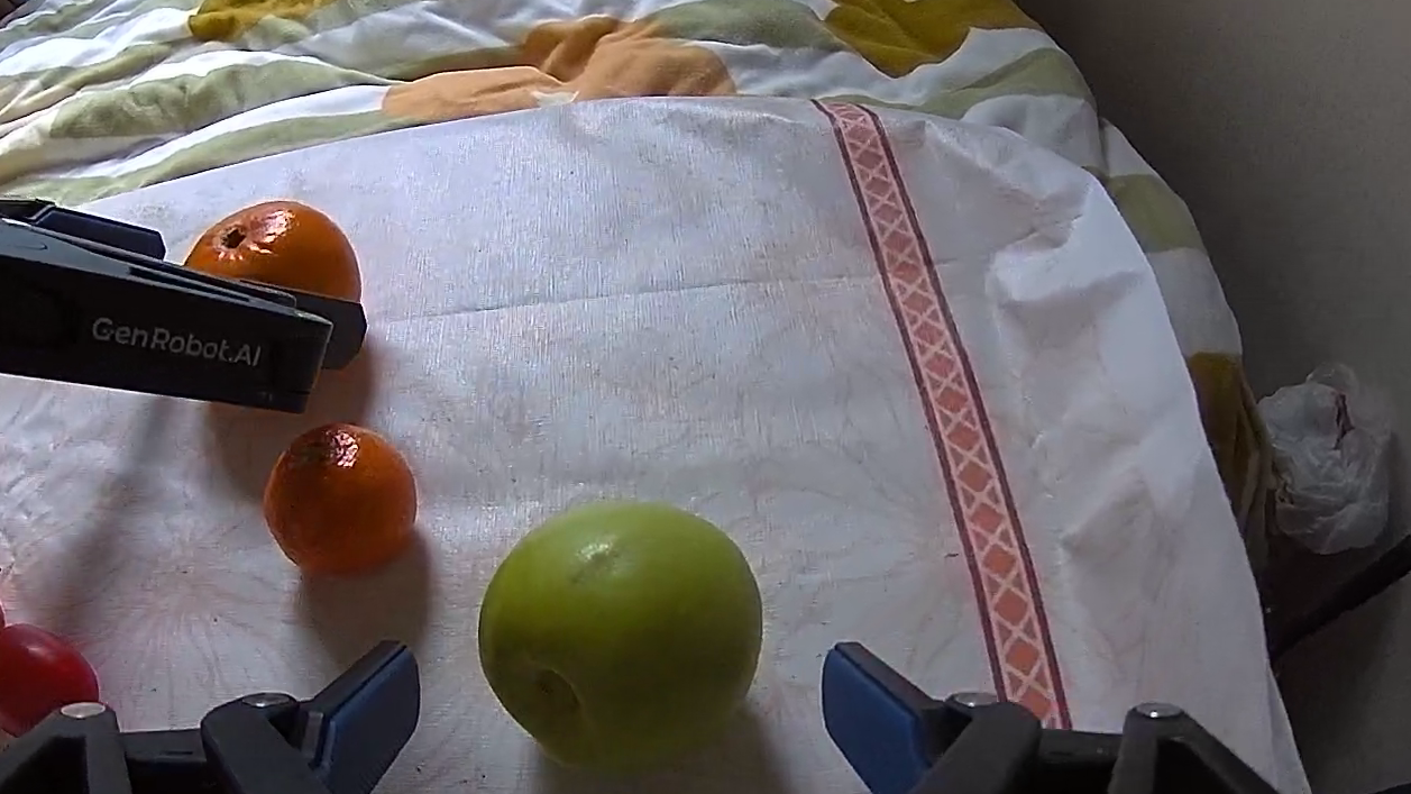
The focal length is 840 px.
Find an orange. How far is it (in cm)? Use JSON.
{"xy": [336, 490], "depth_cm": 18.6}
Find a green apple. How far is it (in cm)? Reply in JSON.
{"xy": [623, 621], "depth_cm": 13.6}
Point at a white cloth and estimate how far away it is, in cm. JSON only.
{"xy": [667, 297], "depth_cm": 24.7}
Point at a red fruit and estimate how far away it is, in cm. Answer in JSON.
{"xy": [37, 672], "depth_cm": 16.9}
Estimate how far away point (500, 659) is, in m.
0.15
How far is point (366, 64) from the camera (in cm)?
70.2
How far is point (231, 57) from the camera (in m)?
0.73
